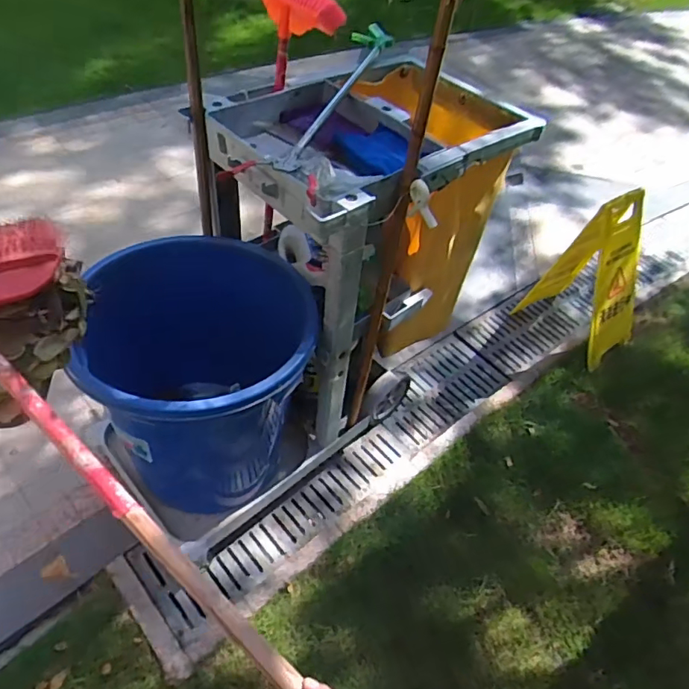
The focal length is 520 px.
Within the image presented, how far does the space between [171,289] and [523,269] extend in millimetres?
1570

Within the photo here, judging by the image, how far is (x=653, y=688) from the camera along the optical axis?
1144 mm

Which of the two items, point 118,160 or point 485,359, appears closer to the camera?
point 485,359

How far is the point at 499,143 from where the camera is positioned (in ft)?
3.536

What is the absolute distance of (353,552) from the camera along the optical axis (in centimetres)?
138.0

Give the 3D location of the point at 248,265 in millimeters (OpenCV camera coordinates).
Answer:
(-215, -178, 1163)

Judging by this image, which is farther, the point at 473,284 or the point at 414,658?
the point at 473,284

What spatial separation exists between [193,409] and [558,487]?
110.7cm

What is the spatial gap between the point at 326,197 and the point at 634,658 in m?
1.229

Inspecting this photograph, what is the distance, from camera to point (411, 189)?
972 millimetres

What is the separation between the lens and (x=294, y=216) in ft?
3.077

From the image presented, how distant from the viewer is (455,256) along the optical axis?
53.11 inches

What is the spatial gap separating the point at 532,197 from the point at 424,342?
3.203 feet

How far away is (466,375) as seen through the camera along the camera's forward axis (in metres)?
1.865

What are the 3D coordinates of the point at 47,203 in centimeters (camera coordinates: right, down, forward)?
(-131.1, -62.0, 229.0)

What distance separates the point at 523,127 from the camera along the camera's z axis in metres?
1.143

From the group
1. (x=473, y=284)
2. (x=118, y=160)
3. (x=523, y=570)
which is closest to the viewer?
(x=523, y=570)

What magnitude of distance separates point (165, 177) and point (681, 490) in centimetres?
246.9

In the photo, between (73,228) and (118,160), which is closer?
(73,228)

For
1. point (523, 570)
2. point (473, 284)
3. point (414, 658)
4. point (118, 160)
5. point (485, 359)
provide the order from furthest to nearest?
point (118, 160)
point (473, 284)
point (485, 359)
point (523, 570)
point (414, 658)

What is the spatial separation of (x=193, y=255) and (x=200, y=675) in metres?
0.952

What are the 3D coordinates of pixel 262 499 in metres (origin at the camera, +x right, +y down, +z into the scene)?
(-0.223, 0.425, 1.418)

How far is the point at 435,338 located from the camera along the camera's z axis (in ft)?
6.332
